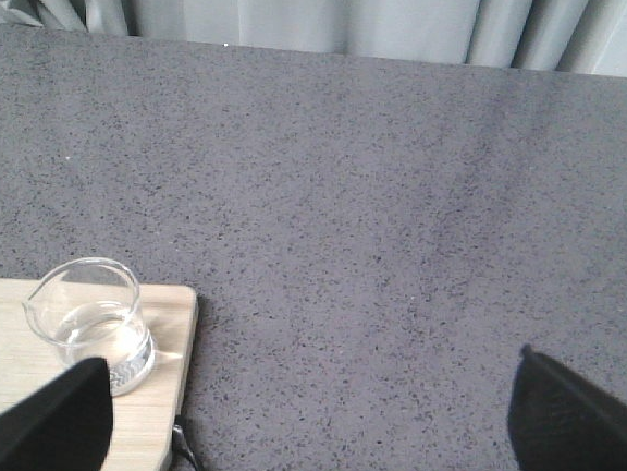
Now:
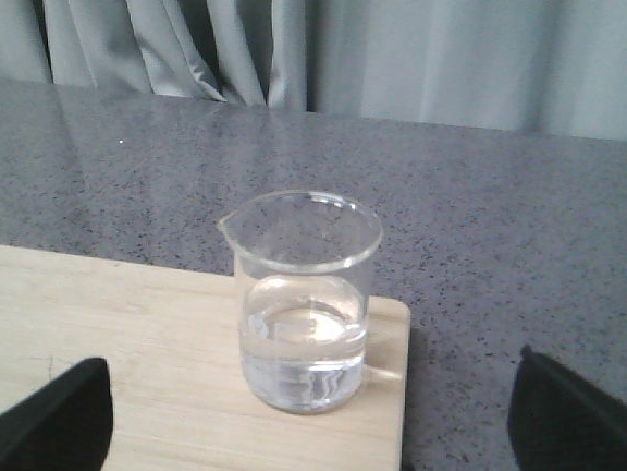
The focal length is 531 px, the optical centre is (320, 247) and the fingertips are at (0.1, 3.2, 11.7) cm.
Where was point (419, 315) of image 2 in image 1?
[212, 285]
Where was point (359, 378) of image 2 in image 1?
[152, 363]
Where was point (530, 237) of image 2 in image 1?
[308, 192]
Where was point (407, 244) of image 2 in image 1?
[211, 212]
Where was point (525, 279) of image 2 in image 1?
[295, 239]
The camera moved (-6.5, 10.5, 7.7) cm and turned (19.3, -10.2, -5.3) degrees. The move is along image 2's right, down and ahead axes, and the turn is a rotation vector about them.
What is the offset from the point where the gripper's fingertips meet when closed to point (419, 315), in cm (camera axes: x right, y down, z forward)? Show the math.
In image 1: (212, 285)
Lens distortion: small
Corrected for the turn = (212, 285) rotated by (-19.3, 10.2, 5.3) degrees = (292, 467)
Shift in y = 467 - 315 = 152 px
Pixels from centre = 467 - 247 = 220 px
Depth = (focal length * move down - pixels from centre * move ahead) / shift = (531 * 10.5 - 220 * 7.7) / 152 = (5575.5 - 1694) / 152 = 3881.5 / 152 = 25.5 cm
Right of the camera = (x - centre x) * depth / focal length = (419 - 320) * 25.5 / 531 = 4.8 cm
Down from the camera = (y - centre y) * depth / focal length = (315 - 247) * 25.5 / 531 = 3.3 cm
From the fingertips = (right, down, depth) - fingertips = (4.8, 3.3, 25.5) - (0.1, 3.2, 11.7) = (4.7, 0.1, 13.8) cm
Between the fingers? no
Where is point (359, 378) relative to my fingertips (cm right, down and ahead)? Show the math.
In image 1: (152, 363)
Lens distortion: small
Corrected for the turn = (152, 363) rotated by (-19.3, 10.2, 5.3) degrees = (217, 549)
Shift in y = 549 - 378 = 171 px
Pixels from centre = 549 - 247 = 302 px
Depth = (focal length * move down - pixels from centre * move ahead) / shift = (531 * 10.5 - 302 * 7.7) / 171 = (5575.5 - 2325.4) / 171 = 3250.1 / 171 = 19.0 cm
Right of the camera = (x - centre x) * depth / focal length = (359 - 320) * 19.0 / 531 = 1.4 cm
Down from the camera = (y - centre y) * depth / focal length = (378 - 247) * 19.0 / 531 = 4.7 cm
From the fingertips = (right, down, depth) - fingertips = (1.4, 4.7, 19.0) - (0.1, 3.2, 11.7) = (1.3, 1.5, 7.3) cm
Between the fingers? no
